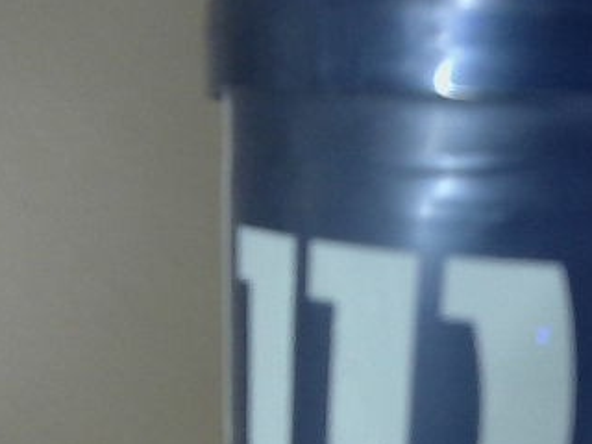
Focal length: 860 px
What distance separates the spot at 87,374 from the camera in mm?
=> Its depth is about 280 mm.
What distance separates the spot at 267,393 from the camera in mm?
=> Its depth is about 91 mm.
What distance separates the spot at 315,126 from the camera in mm?
=> Its depth is about 81 mm.
